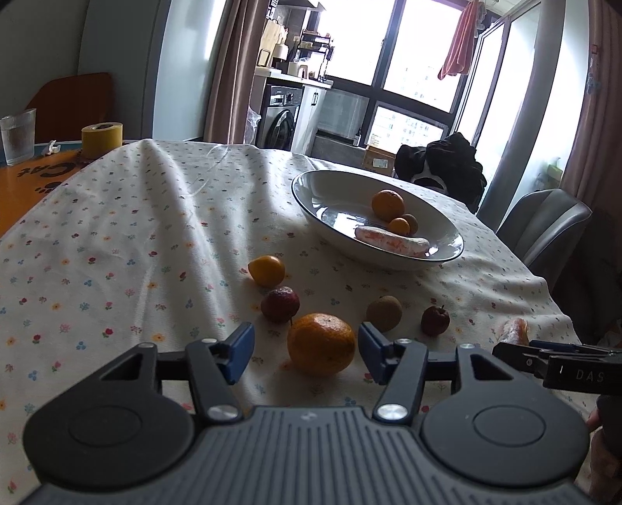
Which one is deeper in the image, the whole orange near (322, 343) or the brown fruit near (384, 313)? Of the brown fruit near (384, 313) and the whole orange near (322, 343), the one with the larger depth is the brown fruit.
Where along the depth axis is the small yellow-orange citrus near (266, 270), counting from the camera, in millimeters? The small yellow-orange citrus near (266, 270) sits 219 mm from the camera.
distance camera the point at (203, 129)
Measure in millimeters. From where the picture was taken, the point at (203, 129) is about 1128 mm away.
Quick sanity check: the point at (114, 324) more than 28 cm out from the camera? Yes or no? No.
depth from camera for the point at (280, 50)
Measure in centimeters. The depth of the point at (280, 50) is 178.9 cm.
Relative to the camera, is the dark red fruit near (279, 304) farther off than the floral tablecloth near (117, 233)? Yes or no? No.
